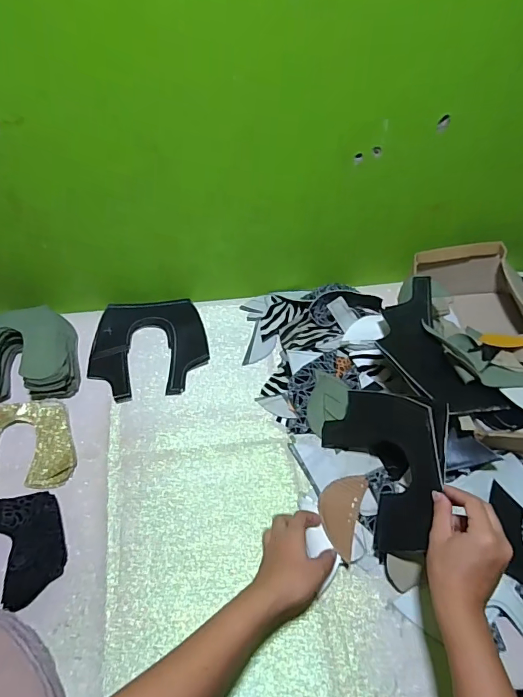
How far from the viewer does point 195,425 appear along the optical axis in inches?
25.84

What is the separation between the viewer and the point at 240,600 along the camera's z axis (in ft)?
1.396

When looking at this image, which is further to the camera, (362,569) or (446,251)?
(446,251)

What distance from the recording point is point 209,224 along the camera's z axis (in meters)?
0.683

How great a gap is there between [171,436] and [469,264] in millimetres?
593

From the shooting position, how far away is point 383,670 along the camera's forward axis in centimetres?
49.2

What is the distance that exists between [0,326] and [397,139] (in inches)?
25.11

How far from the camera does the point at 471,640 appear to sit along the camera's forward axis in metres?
0.380

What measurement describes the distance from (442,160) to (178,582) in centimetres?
67.0

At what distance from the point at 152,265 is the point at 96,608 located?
0.494 meters

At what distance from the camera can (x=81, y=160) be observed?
0.582m

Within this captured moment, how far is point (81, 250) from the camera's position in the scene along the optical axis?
0.679m

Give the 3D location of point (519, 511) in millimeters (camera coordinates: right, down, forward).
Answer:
(341, 214, 575)

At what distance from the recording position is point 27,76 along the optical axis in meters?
0.489

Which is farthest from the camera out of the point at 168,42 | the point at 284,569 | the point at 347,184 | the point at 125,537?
the point at 347,184

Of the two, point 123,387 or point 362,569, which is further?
point 123,387

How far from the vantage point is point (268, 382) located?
2.284 ft

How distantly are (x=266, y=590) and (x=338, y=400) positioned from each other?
29.5 centimetres

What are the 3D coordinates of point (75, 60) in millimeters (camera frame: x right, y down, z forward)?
(-211, -327, 496)

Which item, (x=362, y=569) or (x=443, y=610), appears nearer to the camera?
(x=443, y=610)

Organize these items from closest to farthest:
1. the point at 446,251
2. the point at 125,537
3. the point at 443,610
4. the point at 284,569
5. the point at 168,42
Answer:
the point at 443,610 → the point at 284,569 → the point at 168,42 → the point at 125,537 → the point at 446,251

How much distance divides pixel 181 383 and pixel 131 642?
1.124ft

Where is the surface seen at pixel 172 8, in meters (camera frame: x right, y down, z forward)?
(-0.100, -0.382, 0.490)
